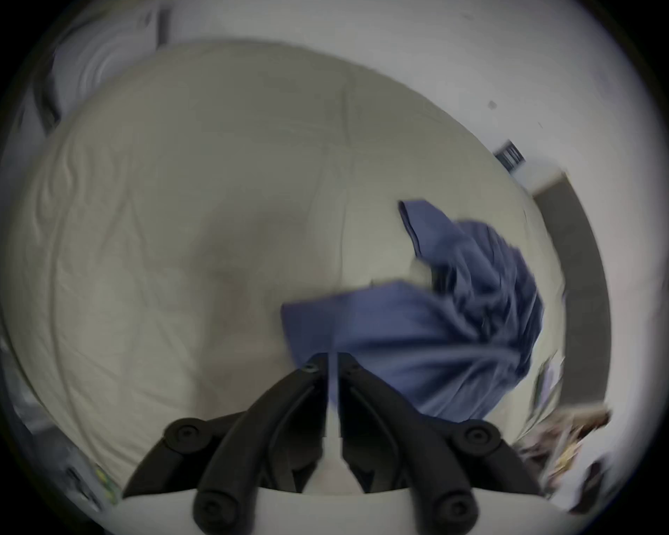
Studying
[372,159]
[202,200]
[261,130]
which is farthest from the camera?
[372,159]

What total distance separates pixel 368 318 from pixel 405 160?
0.21 meters

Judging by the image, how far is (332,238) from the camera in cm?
17.2

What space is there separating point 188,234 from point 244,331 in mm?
87

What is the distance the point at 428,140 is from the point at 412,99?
0.506 feet

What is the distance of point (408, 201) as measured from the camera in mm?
213

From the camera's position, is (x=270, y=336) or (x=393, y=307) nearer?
(x=270, y=336)

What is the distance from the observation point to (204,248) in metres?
0.13

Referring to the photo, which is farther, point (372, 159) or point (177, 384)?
point (372, 159)

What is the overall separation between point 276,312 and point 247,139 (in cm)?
16.9

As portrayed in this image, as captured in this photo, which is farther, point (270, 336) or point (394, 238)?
point (394, 238)

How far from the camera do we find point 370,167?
0.21m

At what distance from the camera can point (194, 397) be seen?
105 mm

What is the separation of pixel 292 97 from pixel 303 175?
13.9cm

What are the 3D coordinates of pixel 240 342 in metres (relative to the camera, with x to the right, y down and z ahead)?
(-0.069, 0.055, 0.129)

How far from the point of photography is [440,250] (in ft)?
0.68

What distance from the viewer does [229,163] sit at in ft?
0.49

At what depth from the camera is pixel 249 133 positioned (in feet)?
0.54

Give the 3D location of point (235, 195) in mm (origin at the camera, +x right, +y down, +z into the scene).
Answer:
(-84, -61, 148)

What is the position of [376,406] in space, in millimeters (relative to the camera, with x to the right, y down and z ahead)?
(15, 50, 60)

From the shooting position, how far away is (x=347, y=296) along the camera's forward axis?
16.1 cm

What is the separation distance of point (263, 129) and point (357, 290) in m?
0.19

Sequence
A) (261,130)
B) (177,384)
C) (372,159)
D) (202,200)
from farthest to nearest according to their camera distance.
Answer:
1. (372,159)
2. (261,130)
3. (202,200)
4. (177,384)
